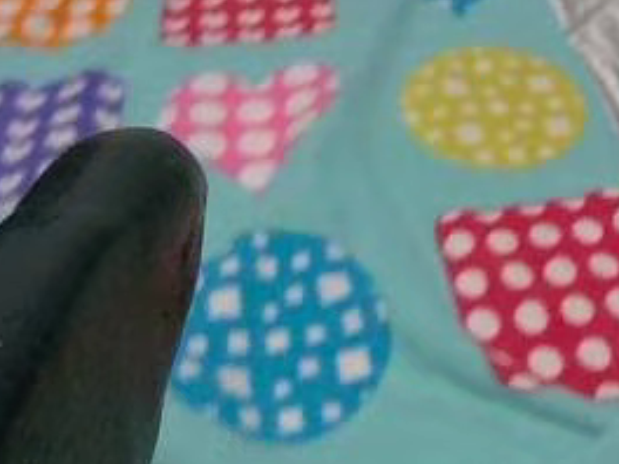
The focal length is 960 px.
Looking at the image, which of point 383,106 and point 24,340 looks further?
point 383,106

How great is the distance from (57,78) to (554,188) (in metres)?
0.36

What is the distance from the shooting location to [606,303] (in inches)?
21.77

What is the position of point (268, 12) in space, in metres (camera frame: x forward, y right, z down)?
(0.771, -0.033, -0.179)

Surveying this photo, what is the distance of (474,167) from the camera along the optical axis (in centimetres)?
63.8

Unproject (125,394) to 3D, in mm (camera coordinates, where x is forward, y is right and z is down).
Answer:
(83, -15, 13)

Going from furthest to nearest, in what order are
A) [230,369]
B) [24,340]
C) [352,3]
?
[352,3], [230,369], [24,340]

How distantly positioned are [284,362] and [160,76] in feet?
0.91

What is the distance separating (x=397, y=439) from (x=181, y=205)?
1.382 feet

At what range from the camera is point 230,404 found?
51.4cm

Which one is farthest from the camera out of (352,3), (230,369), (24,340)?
(352,3)

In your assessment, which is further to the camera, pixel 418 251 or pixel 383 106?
pixel 383 106

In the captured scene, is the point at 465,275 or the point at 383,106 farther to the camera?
the point at 383,106

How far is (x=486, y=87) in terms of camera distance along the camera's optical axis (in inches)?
27.47

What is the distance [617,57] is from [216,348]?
40.8cm

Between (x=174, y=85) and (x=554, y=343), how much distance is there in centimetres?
33.8

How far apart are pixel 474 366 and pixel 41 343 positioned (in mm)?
473

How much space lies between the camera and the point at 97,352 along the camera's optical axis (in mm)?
76

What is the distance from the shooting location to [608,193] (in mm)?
617

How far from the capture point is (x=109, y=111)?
684 millimetres

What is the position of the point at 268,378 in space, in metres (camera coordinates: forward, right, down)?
(0.526, -0.020, 0.077)

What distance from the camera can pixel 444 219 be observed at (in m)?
0.60

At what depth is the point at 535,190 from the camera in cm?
62.1
